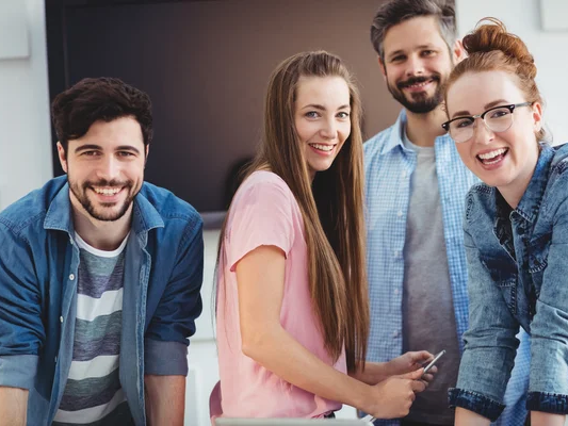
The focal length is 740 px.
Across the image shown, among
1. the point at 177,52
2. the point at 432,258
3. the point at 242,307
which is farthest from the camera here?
the point at 177,52

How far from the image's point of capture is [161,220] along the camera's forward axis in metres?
1.85

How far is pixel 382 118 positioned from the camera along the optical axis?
2674mm

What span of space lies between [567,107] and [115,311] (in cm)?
179

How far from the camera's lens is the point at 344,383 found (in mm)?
1576

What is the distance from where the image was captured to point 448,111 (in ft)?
5.30

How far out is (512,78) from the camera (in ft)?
5.11

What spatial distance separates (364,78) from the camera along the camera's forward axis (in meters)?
2.65

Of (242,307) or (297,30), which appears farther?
(297,30)

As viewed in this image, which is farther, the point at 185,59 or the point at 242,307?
the point at 185,59

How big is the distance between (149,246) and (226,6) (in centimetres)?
112

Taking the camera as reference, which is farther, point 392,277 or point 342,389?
point 392,277

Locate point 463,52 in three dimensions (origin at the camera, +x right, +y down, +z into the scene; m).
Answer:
(0.54, -0.48, 2.22)

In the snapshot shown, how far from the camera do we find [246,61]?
8.60ft

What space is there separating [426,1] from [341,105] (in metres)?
0.65

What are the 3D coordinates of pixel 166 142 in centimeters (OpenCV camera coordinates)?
(-41, -25, 261)

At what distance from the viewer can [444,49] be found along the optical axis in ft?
7.15

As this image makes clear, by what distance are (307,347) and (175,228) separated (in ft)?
1.62

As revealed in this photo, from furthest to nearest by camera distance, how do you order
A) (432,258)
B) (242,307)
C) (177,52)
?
(177,52) → (432,258) → (242,307)

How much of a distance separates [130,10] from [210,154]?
1.87 feet

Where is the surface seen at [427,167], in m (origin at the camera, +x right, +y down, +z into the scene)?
(0.42, -0.13, 2.18)

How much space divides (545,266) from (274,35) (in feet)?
4.78

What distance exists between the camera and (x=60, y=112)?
1761 mm
